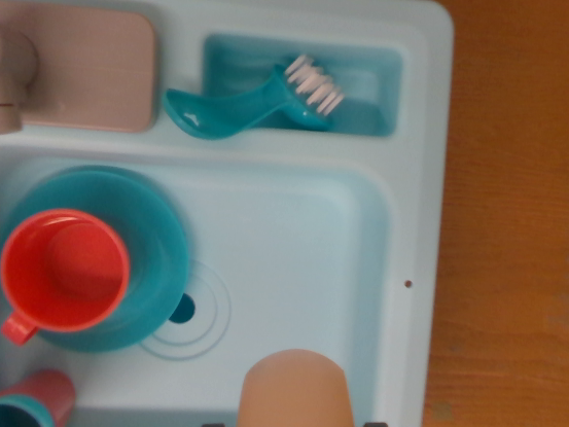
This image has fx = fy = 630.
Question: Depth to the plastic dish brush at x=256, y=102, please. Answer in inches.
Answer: 12 in

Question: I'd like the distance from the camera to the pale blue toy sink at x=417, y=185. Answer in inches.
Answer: 12 in

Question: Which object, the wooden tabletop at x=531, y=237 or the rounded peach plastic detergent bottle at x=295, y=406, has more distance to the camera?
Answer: the wooden tabletop

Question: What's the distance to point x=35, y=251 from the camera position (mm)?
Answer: 327 mm

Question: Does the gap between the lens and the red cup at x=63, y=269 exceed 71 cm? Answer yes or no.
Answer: no

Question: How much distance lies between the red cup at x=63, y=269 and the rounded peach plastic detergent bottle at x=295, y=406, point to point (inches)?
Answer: 9 in

